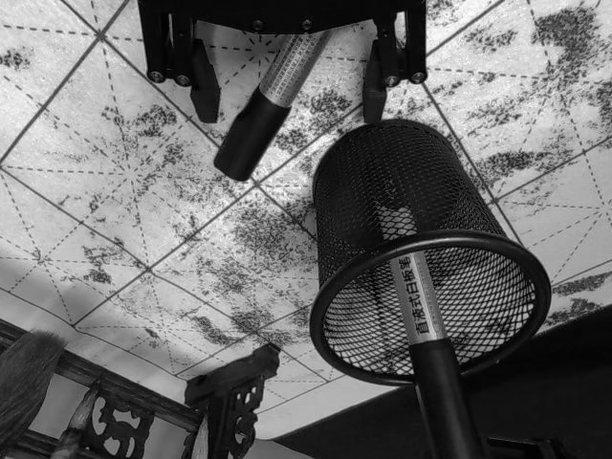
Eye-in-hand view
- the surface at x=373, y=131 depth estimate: 18.5 cm
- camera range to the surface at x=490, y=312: 17.2 cm
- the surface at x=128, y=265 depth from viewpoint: 25.2 cm
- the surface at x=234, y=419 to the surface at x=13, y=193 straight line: 21.4 cm
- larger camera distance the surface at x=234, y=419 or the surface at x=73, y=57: the surface at x=234, y=419
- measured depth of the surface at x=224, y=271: 25.5 cm
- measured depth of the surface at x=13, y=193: 21.4 cm
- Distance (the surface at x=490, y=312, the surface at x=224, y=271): 16.4 cm
